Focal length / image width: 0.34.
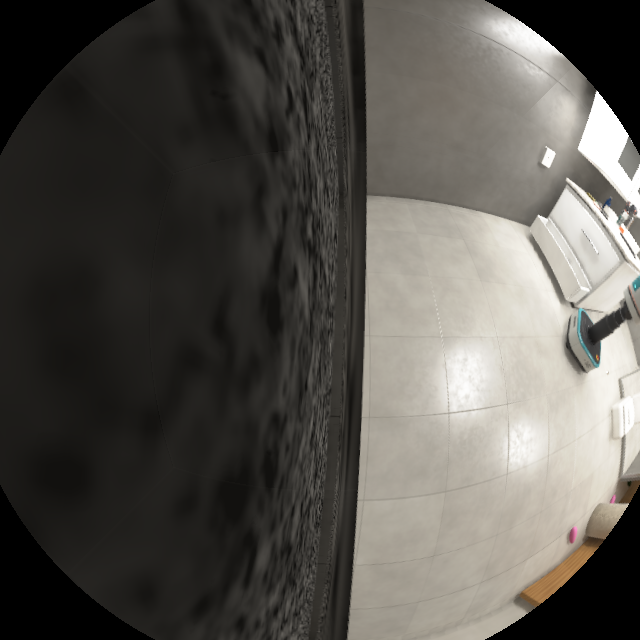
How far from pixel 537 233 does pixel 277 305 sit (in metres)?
2.77

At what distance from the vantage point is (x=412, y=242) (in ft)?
4.92

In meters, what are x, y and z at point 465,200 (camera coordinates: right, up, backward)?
(1.489, 1.223, -1.633)

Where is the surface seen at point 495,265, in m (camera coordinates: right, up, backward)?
(1.467, 0.456, -1.357)

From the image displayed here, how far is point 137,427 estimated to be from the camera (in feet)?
0.12

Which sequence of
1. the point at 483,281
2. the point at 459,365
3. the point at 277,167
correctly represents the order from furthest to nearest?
the point at 483,281 > the point at 459,365 > the point at 277,167

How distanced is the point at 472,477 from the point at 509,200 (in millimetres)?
2546

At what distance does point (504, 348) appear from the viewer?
105.8 cm

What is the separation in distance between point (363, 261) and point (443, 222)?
2124 mm

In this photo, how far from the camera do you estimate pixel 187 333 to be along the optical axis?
0.06 meters

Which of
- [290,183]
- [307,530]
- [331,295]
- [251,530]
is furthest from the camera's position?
[331,295]

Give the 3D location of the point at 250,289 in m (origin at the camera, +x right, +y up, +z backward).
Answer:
(-0.036, 0.016, -0.108)

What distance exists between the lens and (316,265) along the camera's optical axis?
0.37 metres

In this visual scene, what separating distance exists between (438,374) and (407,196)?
1681 mm

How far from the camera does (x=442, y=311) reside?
4.006 ft

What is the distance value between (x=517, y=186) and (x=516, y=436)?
2287 mm

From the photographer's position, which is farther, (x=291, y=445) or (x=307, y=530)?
(x=307, y=530)

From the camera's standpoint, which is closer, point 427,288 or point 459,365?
point 459,365

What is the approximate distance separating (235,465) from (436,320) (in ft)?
4.42

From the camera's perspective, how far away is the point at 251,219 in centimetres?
10.2

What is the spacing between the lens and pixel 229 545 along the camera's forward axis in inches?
2.29

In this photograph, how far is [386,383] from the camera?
1067 mm
